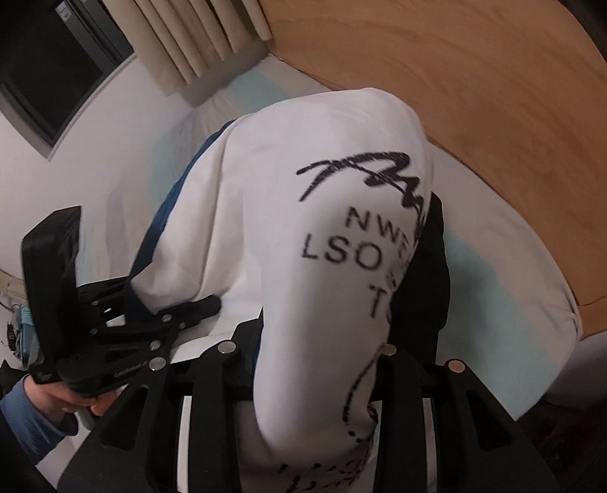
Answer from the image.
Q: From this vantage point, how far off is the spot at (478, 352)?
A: 9.8 inches or so.
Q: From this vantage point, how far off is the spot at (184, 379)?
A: 2.4 inches or so.
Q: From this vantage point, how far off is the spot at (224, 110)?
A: 27.5 inches or so.
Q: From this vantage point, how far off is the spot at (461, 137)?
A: 13.0 inches or so.
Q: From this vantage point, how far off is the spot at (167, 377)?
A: 2.2 inches or so.
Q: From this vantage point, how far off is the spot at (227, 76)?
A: 30.4 inches or so.
